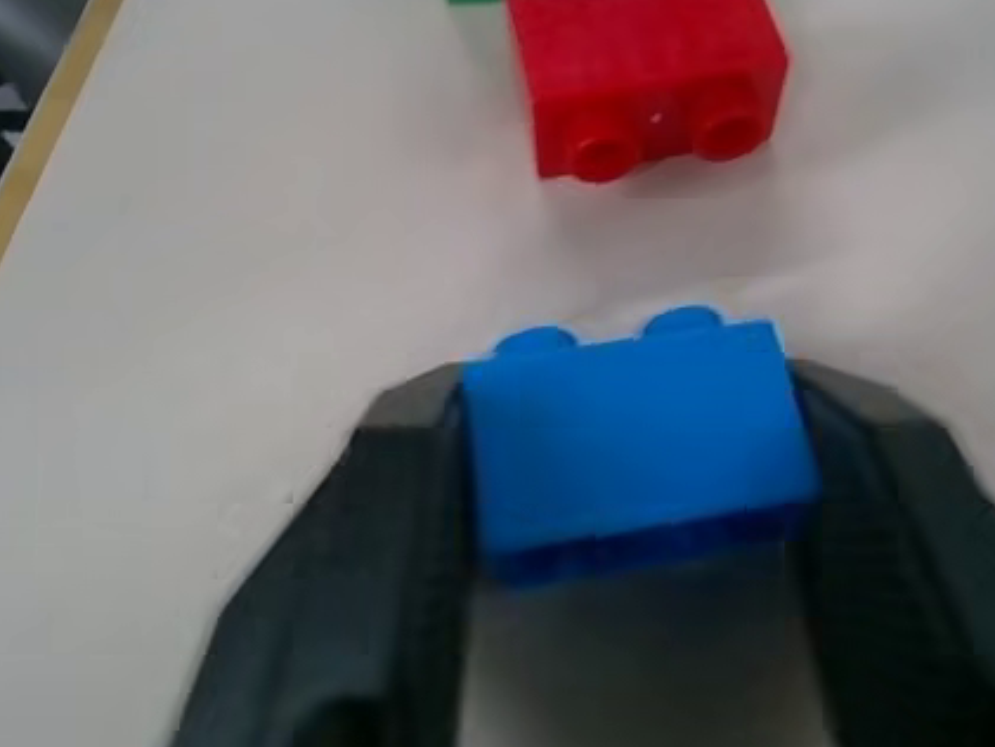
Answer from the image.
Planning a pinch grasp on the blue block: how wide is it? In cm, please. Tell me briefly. 2.1 cm
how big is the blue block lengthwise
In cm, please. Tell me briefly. Approximately 3.0 cm.
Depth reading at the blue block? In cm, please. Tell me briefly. Roughly 8.4 cm from the viewpoint.
